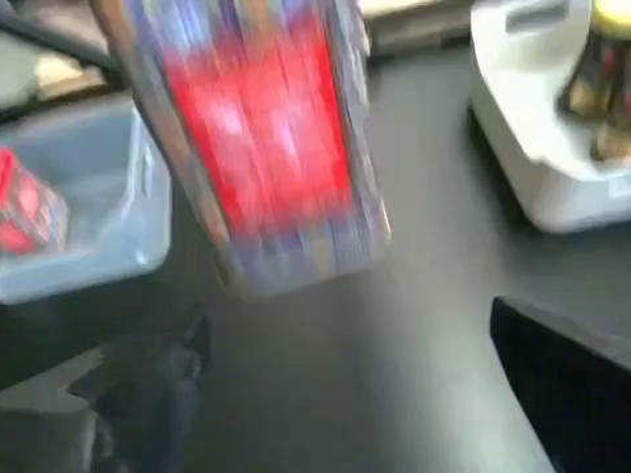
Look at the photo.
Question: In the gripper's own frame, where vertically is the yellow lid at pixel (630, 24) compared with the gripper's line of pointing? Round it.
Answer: Up: 0.09 m

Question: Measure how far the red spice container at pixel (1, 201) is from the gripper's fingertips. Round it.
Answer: 0.38 m

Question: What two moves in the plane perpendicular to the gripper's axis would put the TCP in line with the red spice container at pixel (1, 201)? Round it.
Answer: Left: 0.28 m / down: 0.04 m

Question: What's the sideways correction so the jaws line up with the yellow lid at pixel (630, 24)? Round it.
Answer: Right: 0.21 m

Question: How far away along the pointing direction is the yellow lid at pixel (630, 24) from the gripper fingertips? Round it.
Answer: 0.24 m

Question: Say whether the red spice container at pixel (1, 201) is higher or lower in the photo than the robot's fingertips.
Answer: Higher

